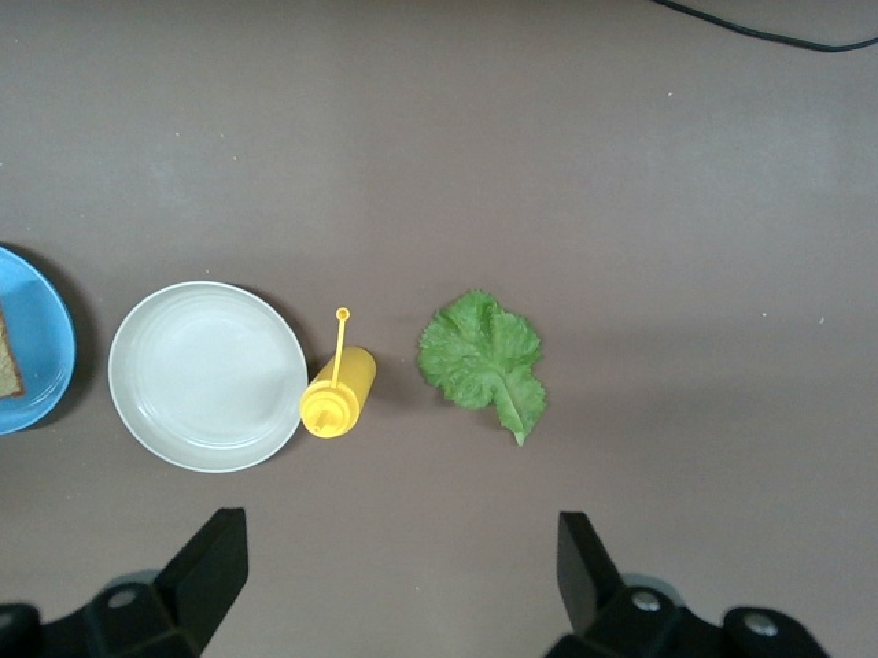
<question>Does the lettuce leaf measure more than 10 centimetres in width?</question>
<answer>yes</answer>
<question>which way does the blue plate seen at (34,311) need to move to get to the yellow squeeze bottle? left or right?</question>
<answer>right</answer>
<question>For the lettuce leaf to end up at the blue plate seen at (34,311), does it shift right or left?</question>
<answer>left</answer>
